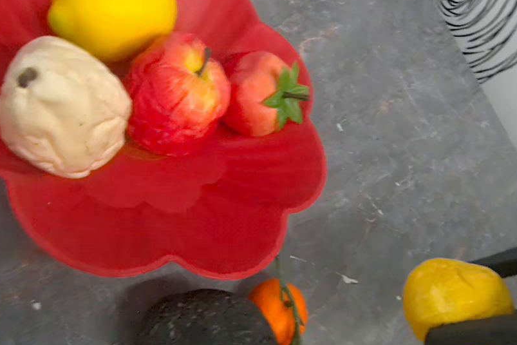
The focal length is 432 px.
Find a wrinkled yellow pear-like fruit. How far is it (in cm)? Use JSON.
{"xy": [455, 293], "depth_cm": 21.9}
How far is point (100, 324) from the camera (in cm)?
24.9
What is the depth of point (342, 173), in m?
0.410
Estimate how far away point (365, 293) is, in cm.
36.5
